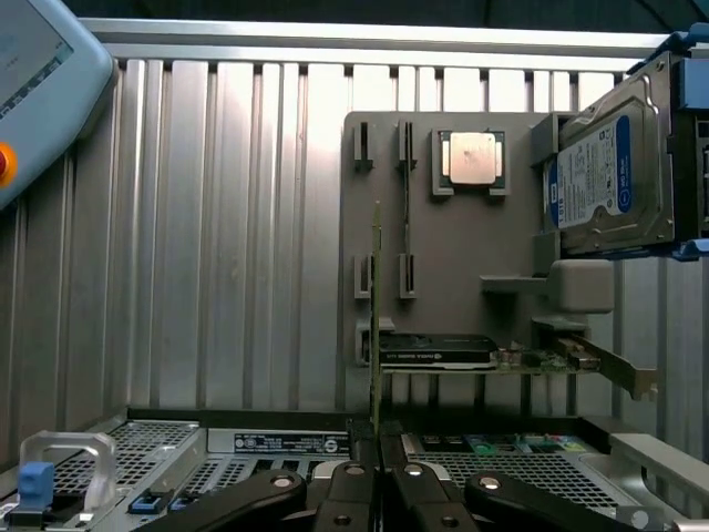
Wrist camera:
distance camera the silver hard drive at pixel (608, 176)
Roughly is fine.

About 27 centimetres.

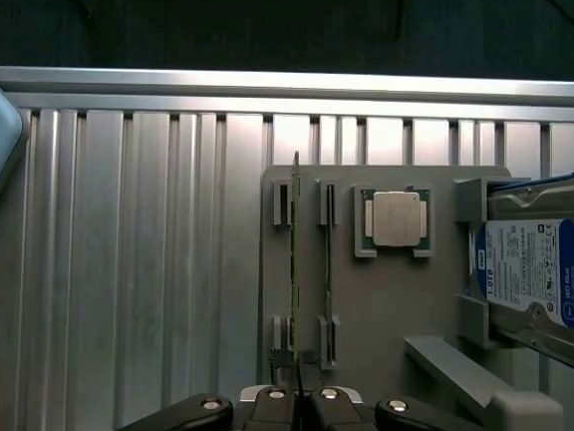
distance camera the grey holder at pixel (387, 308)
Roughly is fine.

About 32 centimetres.

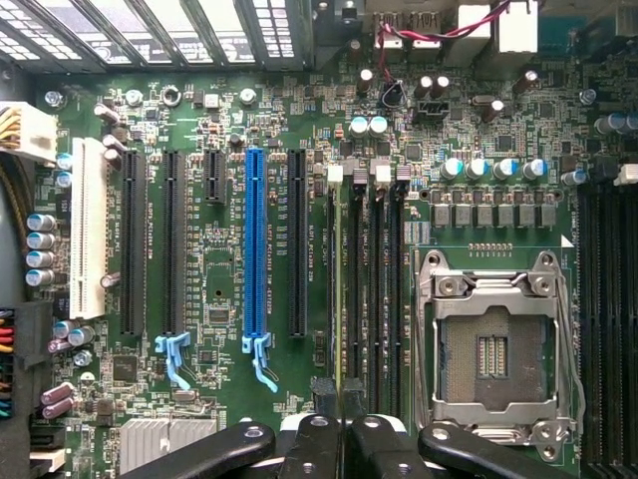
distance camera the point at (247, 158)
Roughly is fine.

About 19 centimetres.

